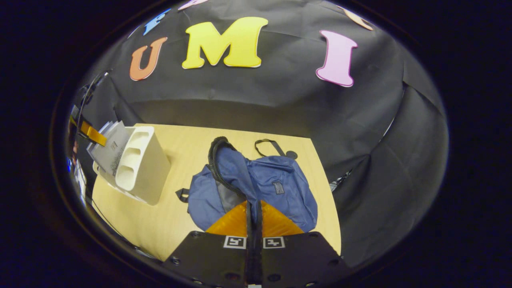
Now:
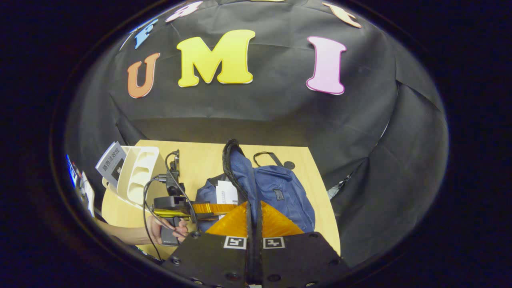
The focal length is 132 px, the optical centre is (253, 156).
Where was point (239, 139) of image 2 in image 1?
[240, 124]
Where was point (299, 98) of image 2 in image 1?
[307, 87]
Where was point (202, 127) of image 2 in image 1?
[202, 110]
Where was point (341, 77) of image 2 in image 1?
[351, 70]
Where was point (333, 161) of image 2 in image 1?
[335, 154]
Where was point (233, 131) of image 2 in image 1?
[235, 114]
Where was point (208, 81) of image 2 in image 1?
[213, 63]
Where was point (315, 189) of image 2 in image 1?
[318, 182]
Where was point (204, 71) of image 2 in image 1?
[210, 54]
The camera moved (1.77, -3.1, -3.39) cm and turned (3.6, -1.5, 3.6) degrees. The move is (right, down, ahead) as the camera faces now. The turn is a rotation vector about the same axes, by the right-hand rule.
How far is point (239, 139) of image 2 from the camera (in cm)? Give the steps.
Match in image 1: (240, 124)
Lens distortion: too large to triangulate
Depth by eye ≈ 69.5 cm
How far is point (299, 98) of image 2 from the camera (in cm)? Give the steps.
Match in image 1: (307, 87)
Lens distortion: too large to triangulate
Depth by eye ≈ 48.7 cm
